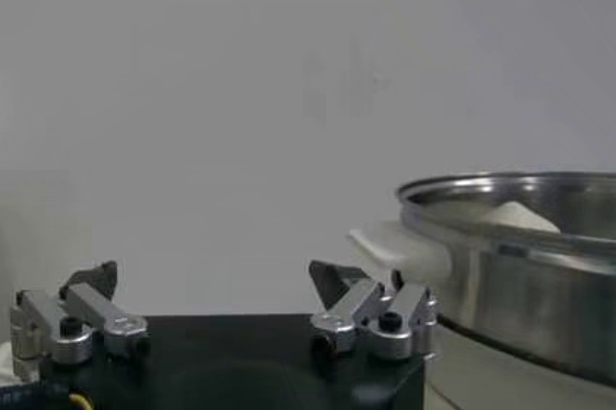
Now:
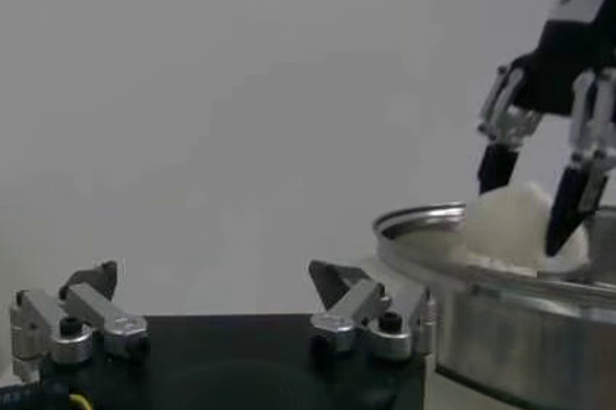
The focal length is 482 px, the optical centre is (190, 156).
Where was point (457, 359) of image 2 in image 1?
[483, 322]
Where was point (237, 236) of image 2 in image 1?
[257, 209]
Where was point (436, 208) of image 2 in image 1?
[462, 178]
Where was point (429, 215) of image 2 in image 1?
[455, 185]
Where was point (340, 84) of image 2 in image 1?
[363, 55]
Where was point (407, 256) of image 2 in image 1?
[432, 220]
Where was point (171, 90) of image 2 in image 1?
[192, 62]
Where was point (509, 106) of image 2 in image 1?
moved
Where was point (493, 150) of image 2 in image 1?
moved
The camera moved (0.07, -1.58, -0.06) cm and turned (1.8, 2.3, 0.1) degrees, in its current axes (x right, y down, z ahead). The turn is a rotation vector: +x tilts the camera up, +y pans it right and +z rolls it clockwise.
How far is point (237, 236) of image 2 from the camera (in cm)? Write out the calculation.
Same point in image 1: (257, 209)
Lens distortion: small
Without the rotation = (257, 209) rotated by (-1.8, -2.3, -0.1) degrees = (238, 224)
Shift in y = 224 - 236 = -12 px
Pixels from centre = 224 - 156 = 68 px
Depth = (focal length × move down - pixels from centre × move ahead) / shift = (482 × (-1.58) - 68 × (-0.06)) / (-12) = (-761.56 - (-4.08)) / (-12) = -757.48 / (-12) = 63.1 cm
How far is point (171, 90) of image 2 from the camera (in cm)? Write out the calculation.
Same point in image 1: (192, 62)
Lens distortion: small
Without the rotation = (192, 62) rotated by (-1.8, -2.3, -0.1) degrees = (173, 78)
Shift in y = 78 - 90 = -12 px
Pixels from centre = 78 - 156 = -78 px
Depth = (focal length × move down - pixels from centre × move ahead) / shift = (482 × (-1.58) - (-78) × (-0.06)) / (-12) = (-761.56 - 4.68) / (-12) = -766.24 / (-12) = 63.9 cm
